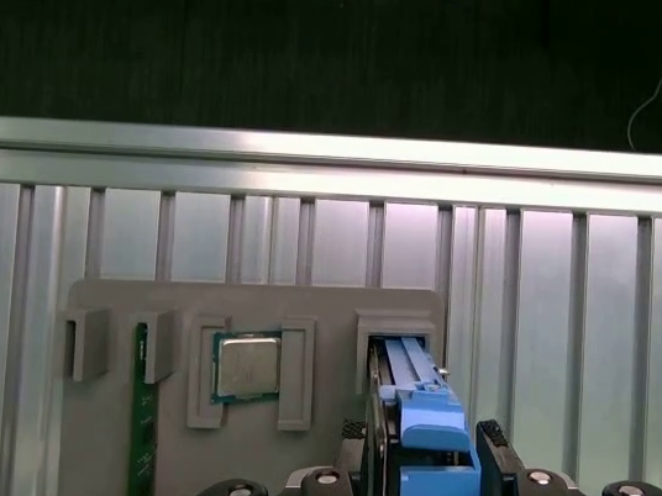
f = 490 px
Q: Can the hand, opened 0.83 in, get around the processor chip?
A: No
